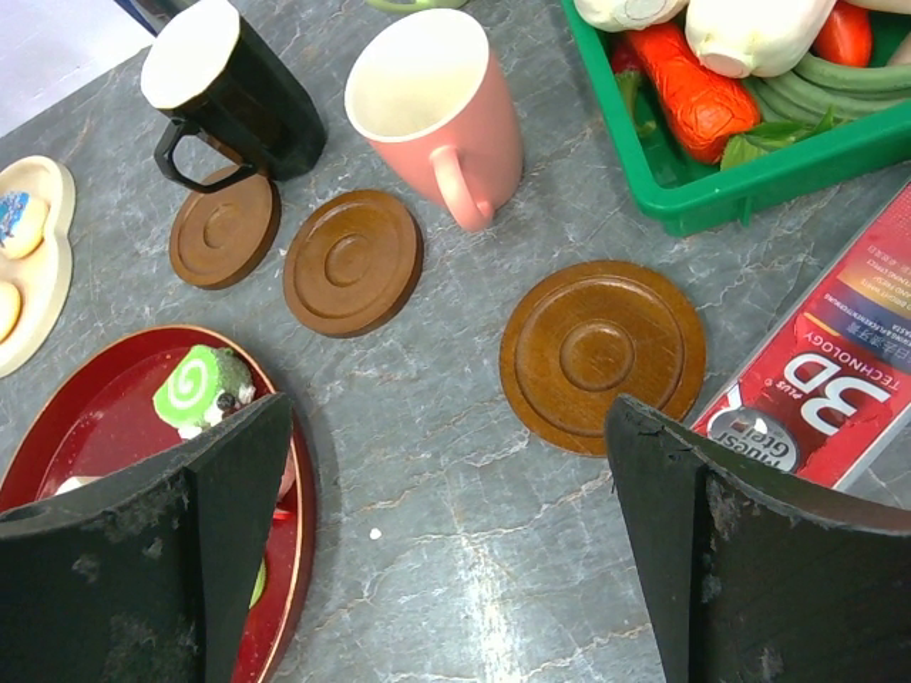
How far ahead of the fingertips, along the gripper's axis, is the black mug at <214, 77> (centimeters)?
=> about 26.4 centimeters
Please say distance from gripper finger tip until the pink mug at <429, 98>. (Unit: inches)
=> about 9.5 inches
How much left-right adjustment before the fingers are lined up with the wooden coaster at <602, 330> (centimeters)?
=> 8.6 centimeters right
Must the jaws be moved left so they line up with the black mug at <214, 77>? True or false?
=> true
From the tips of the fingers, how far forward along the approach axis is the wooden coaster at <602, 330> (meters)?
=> about 0.118 meters
